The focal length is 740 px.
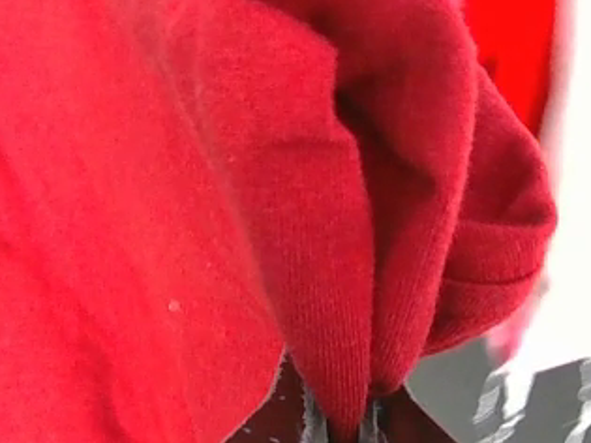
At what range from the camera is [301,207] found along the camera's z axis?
101mm

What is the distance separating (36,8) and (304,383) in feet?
0.478

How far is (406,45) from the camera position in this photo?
10.5 cm

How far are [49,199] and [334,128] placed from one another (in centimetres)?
14.9

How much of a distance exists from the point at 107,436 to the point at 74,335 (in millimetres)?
34

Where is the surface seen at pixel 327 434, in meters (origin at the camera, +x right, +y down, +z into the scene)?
(0.004, 0.027, 0.094)

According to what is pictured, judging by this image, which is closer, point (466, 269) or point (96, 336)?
point (466, 269)

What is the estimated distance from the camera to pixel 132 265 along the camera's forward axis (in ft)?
0.687

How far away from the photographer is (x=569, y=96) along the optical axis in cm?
23.2

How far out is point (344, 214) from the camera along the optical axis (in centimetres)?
10.2

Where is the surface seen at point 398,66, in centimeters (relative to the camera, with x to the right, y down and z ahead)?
(1.5, -2.2, 10.7)

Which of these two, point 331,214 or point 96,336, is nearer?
point 331,214

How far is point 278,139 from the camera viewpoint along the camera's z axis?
0.101 m

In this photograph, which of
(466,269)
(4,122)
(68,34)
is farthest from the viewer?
(4,122)

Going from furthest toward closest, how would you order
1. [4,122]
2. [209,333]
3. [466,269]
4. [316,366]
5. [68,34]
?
[4,122] → [68,34] → [209,333] → [466,269] → [316,366]

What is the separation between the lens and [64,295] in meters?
0.237

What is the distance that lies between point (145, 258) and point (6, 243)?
69 millimetres

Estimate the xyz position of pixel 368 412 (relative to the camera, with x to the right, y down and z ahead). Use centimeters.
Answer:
(1.0, 2.6, 10.0)

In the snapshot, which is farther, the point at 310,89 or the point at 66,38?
the point at 66,38

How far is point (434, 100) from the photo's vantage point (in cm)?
10.6

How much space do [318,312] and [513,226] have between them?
0.053 meters

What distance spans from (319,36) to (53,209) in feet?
0.483

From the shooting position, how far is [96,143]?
20.3 centimetres
